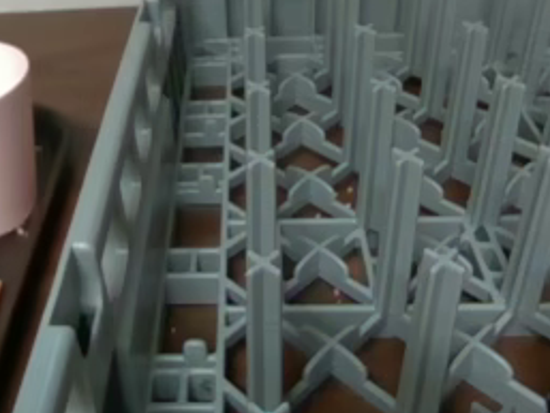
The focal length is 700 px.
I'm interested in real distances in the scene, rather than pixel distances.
Between point (x=163, y=411) and point (x=182, y=206), the distance is 13 cm.
Looking through the camera, point (x=352, y=223) is about 33 cm away.
Point (x=352, y=223) and point (x=542, y=264) sit about 9 cm from each other.
